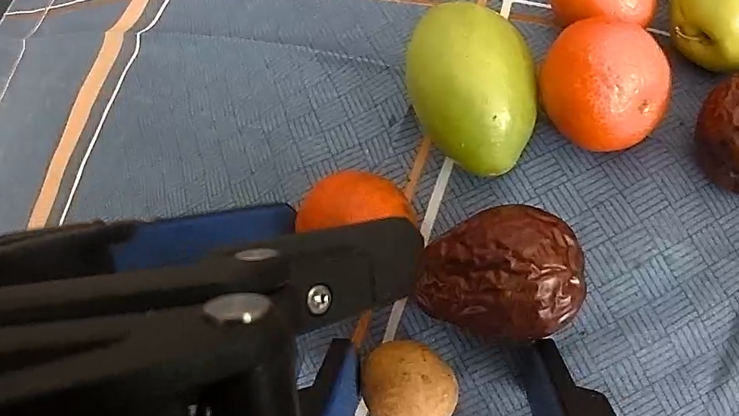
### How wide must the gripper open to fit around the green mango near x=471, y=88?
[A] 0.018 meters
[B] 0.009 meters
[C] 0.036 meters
[C] 0.036 meters

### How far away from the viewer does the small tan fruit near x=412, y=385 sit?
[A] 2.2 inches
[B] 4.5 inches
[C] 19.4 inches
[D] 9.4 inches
[B] 4.5 inches

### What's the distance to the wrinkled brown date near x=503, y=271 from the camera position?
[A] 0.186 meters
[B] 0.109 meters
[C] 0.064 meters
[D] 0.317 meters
[B] 0.109 meters

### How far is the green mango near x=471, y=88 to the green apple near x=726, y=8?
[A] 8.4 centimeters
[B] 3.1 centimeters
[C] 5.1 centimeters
[A] 8.4 centimeters

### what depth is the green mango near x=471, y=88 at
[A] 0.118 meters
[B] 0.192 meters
[A] 0.118 meters

